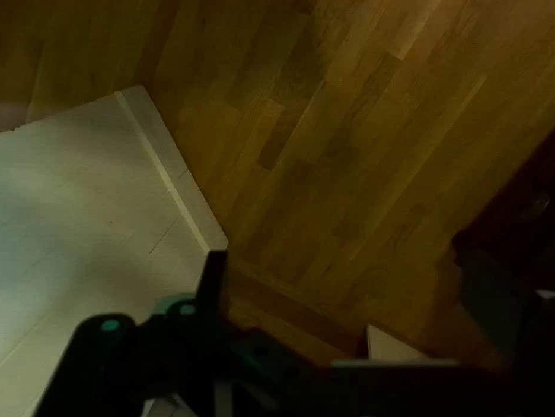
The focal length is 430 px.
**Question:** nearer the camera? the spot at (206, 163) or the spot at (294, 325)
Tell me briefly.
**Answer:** The spot at (206, 163) is closer to the camera.

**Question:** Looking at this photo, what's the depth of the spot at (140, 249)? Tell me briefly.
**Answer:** Approximately 1.10 meters.

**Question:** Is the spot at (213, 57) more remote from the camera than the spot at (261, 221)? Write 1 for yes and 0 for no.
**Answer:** 0

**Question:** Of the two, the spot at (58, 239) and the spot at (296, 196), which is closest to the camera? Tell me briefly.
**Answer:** The spot at (58, 239), I think.

